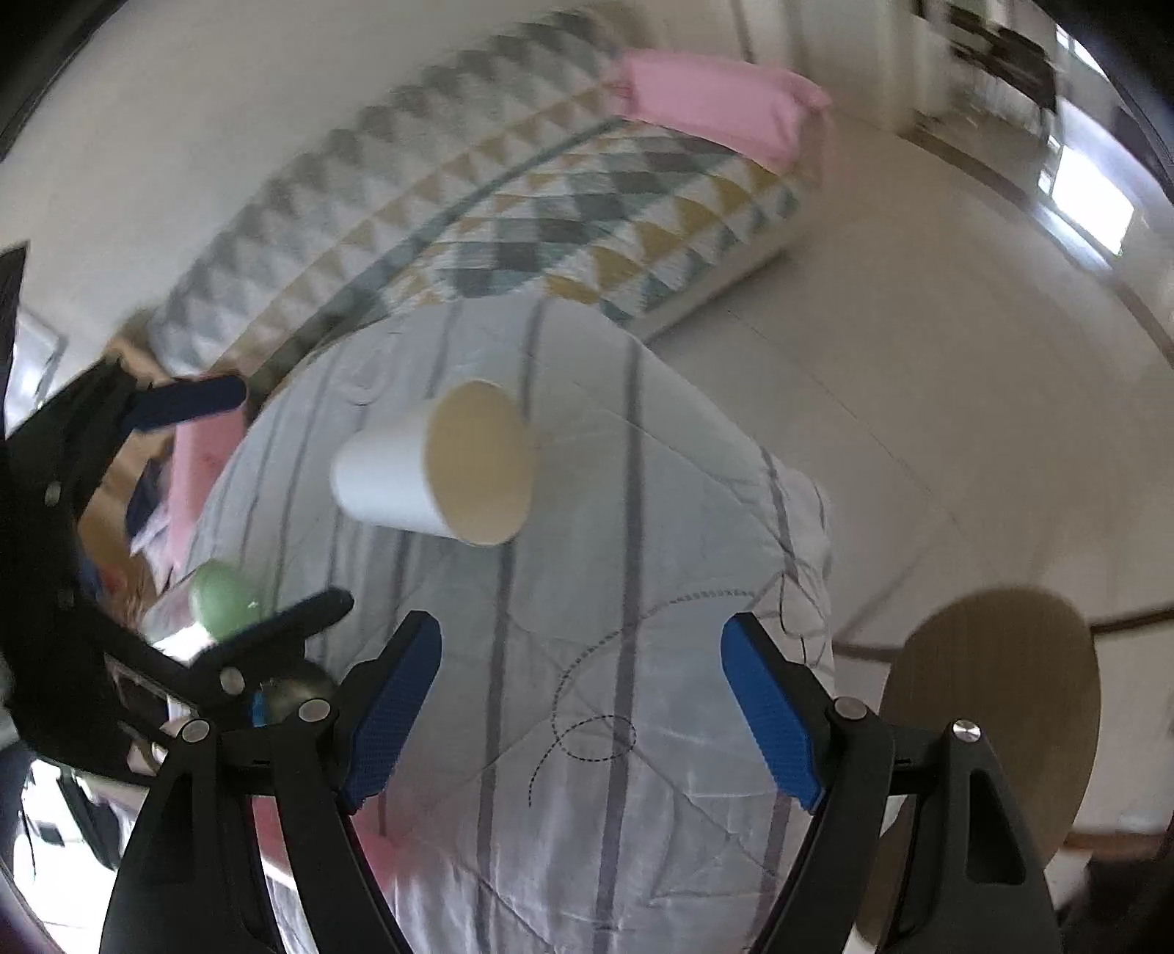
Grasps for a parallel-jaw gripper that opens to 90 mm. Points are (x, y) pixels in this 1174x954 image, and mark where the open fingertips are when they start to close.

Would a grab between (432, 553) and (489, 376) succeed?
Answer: Yes

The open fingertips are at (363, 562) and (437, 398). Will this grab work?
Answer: Yes

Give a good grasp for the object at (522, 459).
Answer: [[413, 546], [492, 376]]

